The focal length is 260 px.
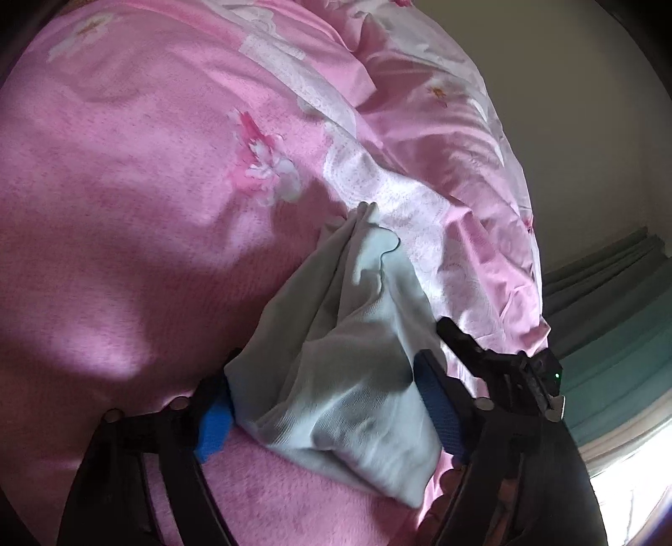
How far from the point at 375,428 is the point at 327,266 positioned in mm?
81

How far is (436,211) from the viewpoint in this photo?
28.2 centimetres

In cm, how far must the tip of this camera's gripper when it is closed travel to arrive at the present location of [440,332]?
8.8

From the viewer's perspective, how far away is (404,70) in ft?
0.99

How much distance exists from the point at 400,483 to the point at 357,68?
17.44 inches

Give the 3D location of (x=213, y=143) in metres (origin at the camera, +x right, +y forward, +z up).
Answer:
(-0.058, 0.102, 0.069)

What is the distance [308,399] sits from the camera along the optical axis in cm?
8.0

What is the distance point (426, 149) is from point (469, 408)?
1.186 feet

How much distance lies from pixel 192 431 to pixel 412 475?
11.2 cm

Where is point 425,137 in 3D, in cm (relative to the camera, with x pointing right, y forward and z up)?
(13.7, 32.0, 21.9)

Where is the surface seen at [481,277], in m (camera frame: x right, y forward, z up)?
(0.218, 0.335, 0.011)

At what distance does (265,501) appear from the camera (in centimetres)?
7.0

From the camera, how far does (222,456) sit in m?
0.07

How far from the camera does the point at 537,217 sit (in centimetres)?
165.2

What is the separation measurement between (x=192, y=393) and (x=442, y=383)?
0.09 metres

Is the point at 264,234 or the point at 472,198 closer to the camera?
the point at 264,234

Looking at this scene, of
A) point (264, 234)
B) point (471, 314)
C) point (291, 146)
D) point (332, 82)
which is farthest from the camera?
point (471, 314)

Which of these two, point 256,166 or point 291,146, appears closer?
point 256,166

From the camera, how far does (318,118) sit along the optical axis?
0.17 metres

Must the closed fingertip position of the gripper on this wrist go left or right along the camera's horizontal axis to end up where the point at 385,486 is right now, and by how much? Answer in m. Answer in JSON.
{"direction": "right", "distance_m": 0.027}

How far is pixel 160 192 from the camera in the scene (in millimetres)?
79

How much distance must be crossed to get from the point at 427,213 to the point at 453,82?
0.28 meters

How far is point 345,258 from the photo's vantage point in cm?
13.5

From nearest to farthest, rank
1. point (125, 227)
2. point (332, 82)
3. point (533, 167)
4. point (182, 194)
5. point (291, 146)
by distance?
1. point (125, 227)
2. point (182, 194)
3. point (291, 146)
4. point (332, 82)
5. point (533, 167)

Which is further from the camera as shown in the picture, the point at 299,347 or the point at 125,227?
the point at 299,347

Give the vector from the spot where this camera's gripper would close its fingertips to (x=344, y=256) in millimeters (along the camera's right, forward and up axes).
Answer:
(7, 6, 50)

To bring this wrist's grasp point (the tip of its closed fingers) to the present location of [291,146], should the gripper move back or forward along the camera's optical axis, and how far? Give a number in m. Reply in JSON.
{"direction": "forward", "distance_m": 0.035}
